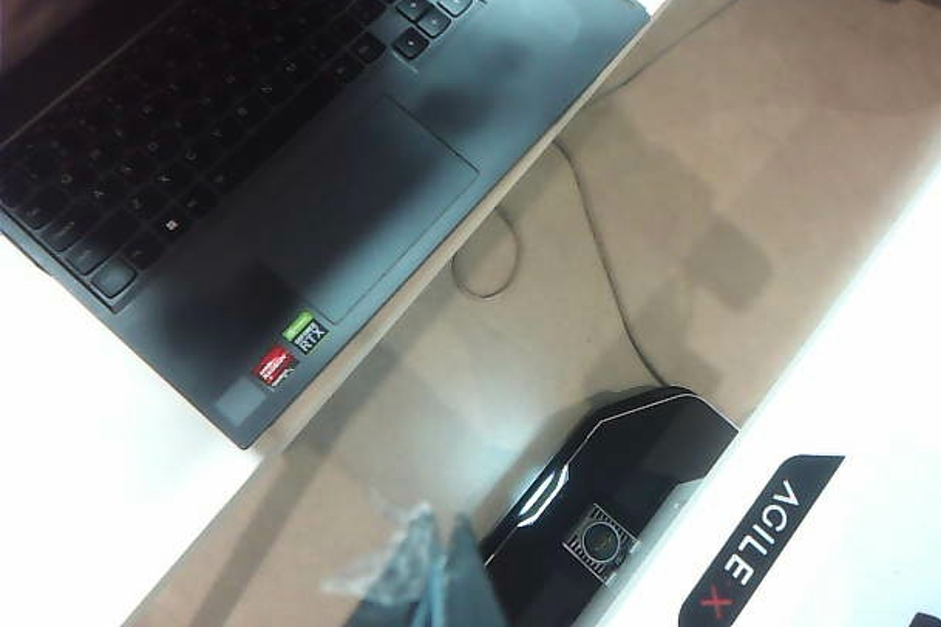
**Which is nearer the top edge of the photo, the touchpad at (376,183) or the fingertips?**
the touchpad at (376,183)

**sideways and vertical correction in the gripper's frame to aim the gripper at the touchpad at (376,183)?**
left by 6.9 cm / down by 7.8 cm

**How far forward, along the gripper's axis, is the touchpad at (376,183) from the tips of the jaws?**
~30.7 cm

